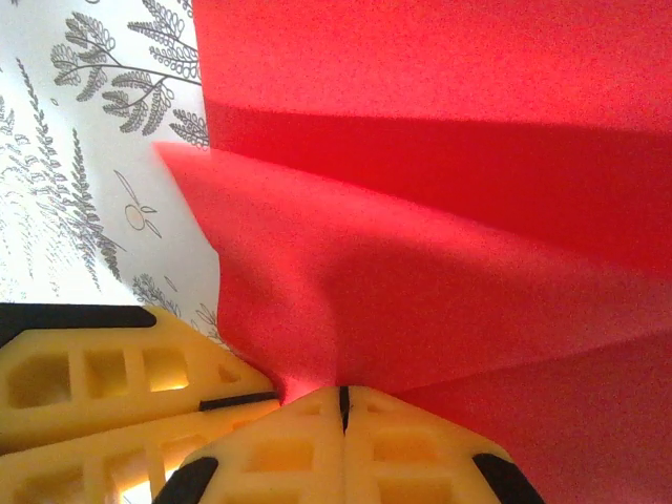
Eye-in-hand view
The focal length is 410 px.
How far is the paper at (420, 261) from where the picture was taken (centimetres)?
7.0cm

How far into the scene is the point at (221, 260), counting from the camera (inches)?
4.0in

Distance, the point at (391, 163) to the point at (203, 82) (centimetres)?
4.4cm

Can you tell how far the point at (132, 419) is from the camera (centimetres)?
8.1cm

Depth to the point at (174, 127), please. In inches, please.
3.6in

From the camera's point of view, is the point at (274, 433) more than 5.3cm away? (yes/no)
yes

